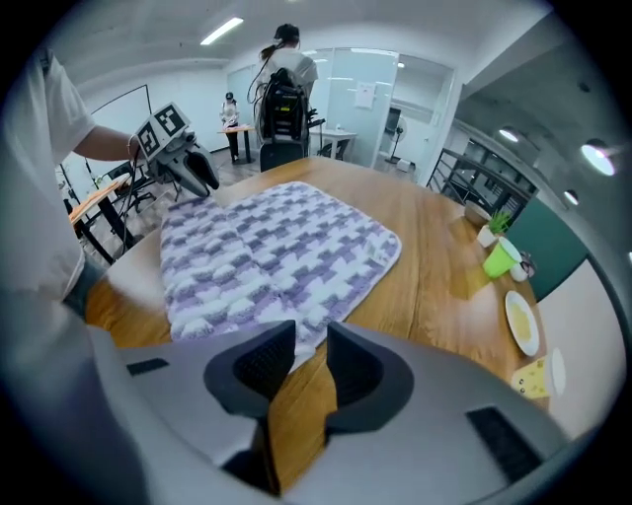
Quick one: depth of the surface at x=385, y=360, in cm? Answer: In camera coordinates, the surface at x=385, y=360 has a depth of 5.5 centimeters.
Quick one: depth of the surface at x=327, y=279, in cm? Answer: In camera coordinates, the surface at x=327, y=279 has a depth of 20.7 centimeters.
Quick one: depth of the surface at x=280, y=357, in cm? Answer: In camera coordinates, the surface at x=280, y=357 has a depth of 8.4 centimeters.
